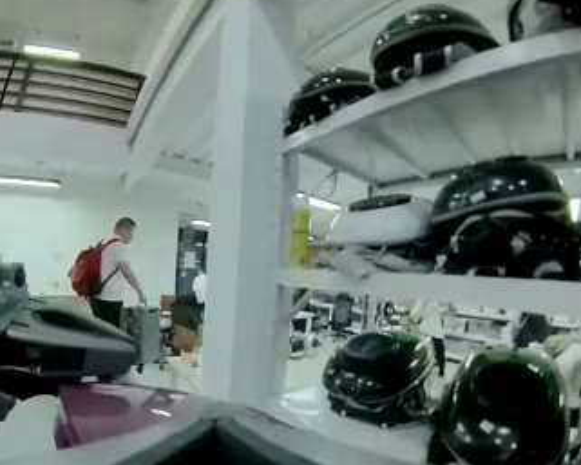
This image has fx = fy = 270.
[INFO] distance between the surface at (125, 201) and the surface at (335, 42): 3.57 m
[INFO] proximity winner the surface at (125, 201) vs the surface at (257, 254): the surface at (257, 254)
[INFO] the surface at (301, 64) to the surface at (19, 174) straight line: 3.77 m
[INFO] nearest to cam (the surface at (301, 64)|the surface at (19, 174)): the surface at (301, 64)
[INFO] the surface at (176, 73) camera distance: 1.63 m
[INFO] the surface at (335, 42) depth value: 1.63 m
[INFO] distance from the surface at (257, 254) to the surface at (176, 73): 1.51 m
[INFO] estimated depth of the surface at (266, 210): 0.90 m
